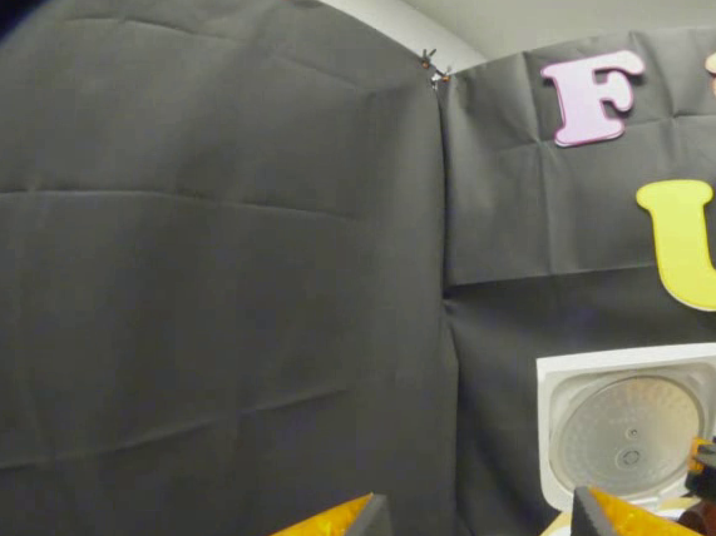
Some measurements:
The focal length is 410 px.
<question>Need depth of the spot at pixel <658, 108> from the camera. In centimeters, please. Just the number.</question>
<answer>74.5</answer>
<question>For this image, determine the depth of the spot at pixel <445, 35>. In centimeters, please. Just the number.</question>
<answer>250.0</answer>
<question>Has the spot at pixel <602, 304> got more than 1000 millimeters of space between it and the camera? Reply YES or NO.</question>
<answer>NO.</answer>
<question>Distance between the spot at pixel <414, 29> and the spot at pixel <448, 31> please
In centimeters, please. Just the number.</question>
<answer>45.8</answer>
